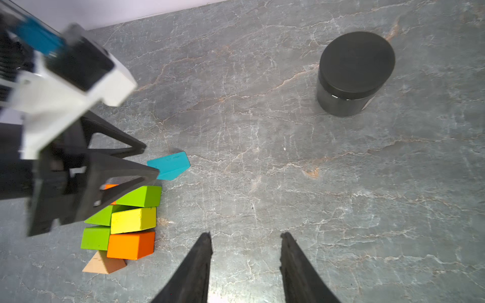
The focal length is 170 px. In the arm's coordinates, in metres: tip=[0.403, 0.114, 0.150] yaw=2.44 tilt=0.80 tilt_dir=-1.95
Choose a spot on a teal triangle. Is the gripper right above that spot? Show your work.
Teal triangle: pixel (170, 165)
Spot straight below the gripper: (276, 220)
Offset right in the image: about -0.127 m
Offset up in the image: about 0.063 m
Image right, in the arm's axes = (cos(yaw), sin(yaw)) = (cos(2.44), sin(2.44)) = (-0.764, 0.645)
Image up, in the arm's axes = (-sin(yaw), cos(yaw)) = (-0.645, -0.764)
Move = offset right * image right + offset up * image up = -0.127 * (-0.764, 0.645) + 0.063 * (-0.645, -0.764) = (0.056, -0.130) m
New position = tip + move = (0.403, 0.114) + (0.056, -0.130) = (0.459, -0.016) m
Distance to move = sqrt(0.056^2 + (-0.130)^2) = 0.142 m
Lined up (within 0.02 m)? 0.142 >= 0.02, so no
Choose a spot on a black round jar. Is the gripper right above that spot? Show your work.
Black round jar: pixel (354, 73)
Spot straight below the gripper: (276, 220)
Offset right in the image: about 0.094 m
Offset up in the image: about 0.143 m
Image right, in the arm's axes = (cos(yaw), sin(yaw)) = (cos(2.44), sin(2.44)) = (-0.764, 0.645)
Image up, in the arm's axes = (-sin(yaw), cos(yaw)) = (-0.645, -0.764)
Move = offset right * image right + offset up * image up = 0.094 * (-0.764, 0.645) + 0.143 * (-0.645, -0.764) = (-0.164, -0.049) m
New position = tip + move = (0.403, 0.114) + (-0.164, -0.049) = (0.239, 0.065) m
Distance to move = sqrt((-0.164)^2 + (-0.049)^2) = 0.171 m
Lined up (within 0.02 m)? 0.171 >= 0.02, so no
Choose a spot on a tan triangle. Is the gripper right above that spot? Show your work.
Tan triangle: pixel (103, 263)
Spot straight below the gripper: (276, 220)
Offset right in the image: about -0.253 m
Offset up in the image: about -0.065 m
Image right, in the arm's axes = (cos(yaw), sin(yaw)) = (cos(2.44), sin(2.44)) = (-0.764, 0.645)
Image up, in the arm's axes = (-sin(yaw), cos(yaw)) = (-0.645, -0.764)
Move = offset right * image right + offset up * image up = -0.253 * (-0.764, 0.645) + (-0.065) * (-0.645, -0.764) = (0.235, -0.114) m
New position = tip + move = (0.403, 0.114) + (0.235, -0.114) = (0.638, 0.000) m
Distance to move = sqrt(0.235^2 + (-0.114)^2) = 0.261 m
Lined up (within 0.02 m)? 0.261 >= 0.02, so no
